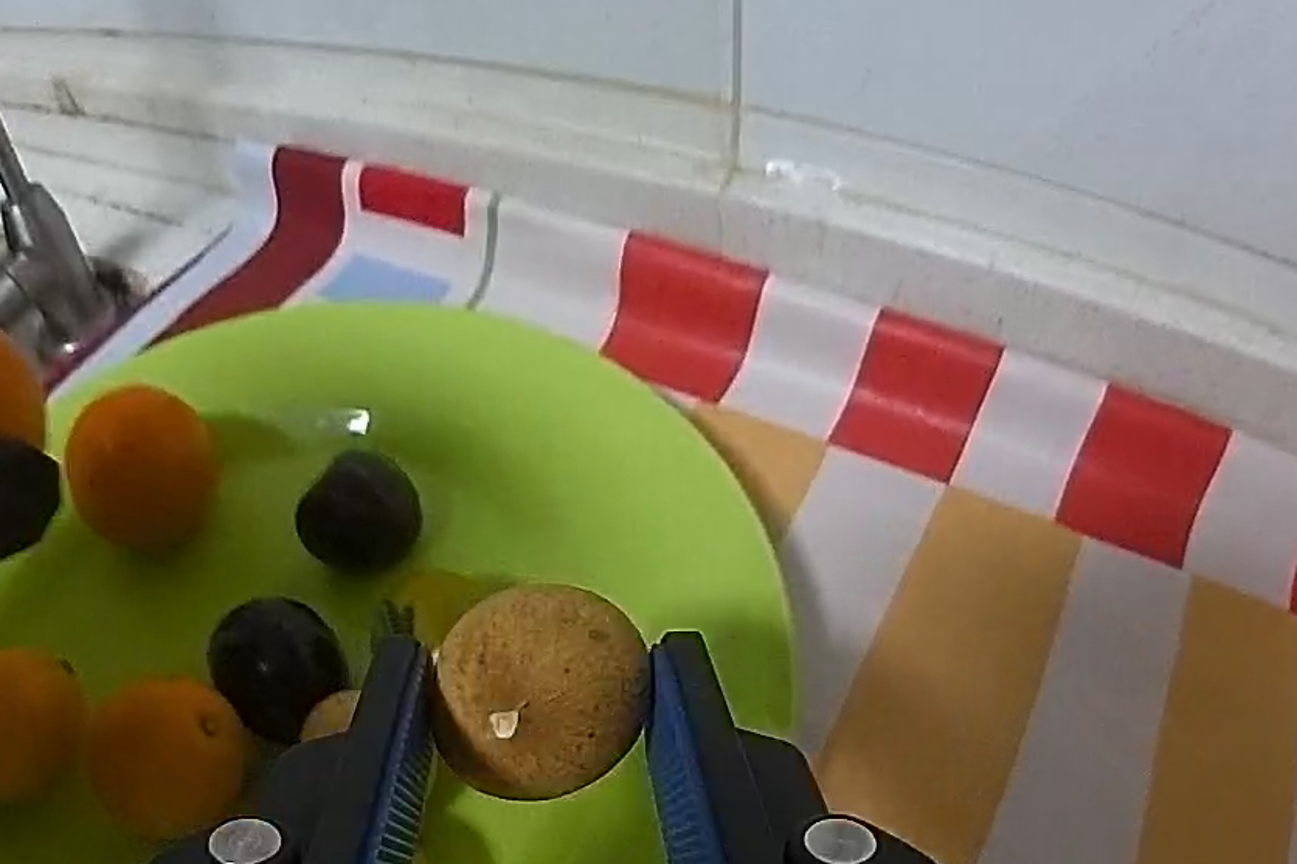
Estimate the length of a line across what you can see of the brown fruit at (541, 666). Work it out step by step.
Real size ~ 2.7 cm
Endpoints: (533, 802), (547, 583)
Apparent size = sqrt((547 - 533)**2 + (802 - 583)**2) = 219 px
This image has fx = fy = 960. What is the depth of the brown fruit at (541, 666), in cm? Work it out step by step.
Distance from the camera = focal length * real size / apparent size = 960 * 2.7 / 219 = 11.8 cm
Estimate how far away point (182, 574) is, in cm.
22.1
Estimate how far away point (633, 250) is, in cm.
26.6
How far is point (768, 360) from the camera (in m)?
0.253
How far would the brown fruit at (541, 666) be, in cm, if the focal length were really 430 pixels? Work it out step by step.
Distance from the camera = focal length * real size / apparent size = 430 * 2.7 / 219 = 5.3 cm
